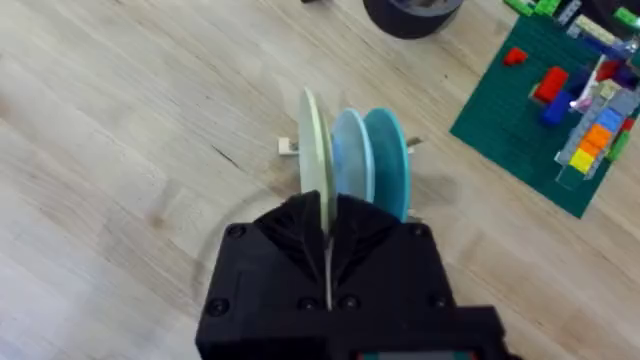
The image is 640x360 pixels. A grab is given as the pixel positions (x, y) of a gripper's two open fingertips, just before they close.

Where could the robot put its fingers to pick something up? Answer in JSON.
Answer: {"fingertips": [[509, 41], [512, 76]]}

